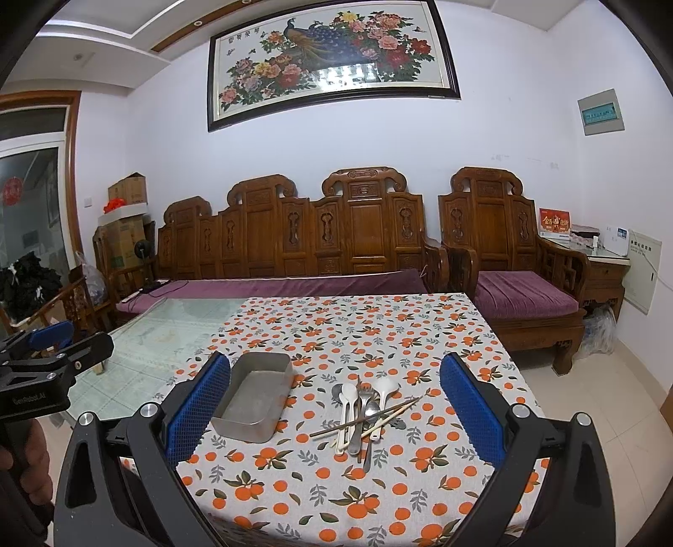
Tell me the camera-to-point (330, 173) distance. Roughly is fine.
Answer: 1.6 meters
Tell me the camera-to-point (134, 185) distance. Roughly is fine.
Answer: 1.7 meters
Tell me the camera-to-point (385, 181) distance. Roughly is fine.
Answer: 1.5 meters
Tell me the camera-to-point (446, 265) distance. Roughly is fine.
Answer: 0.9 meters
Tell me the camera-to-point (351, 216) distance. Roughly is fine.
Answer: 1.6 meters
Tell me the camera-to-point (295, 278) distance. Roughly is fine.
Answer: 1.6 meters
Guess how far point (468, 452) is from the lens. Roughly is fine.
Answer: 0.3 meters
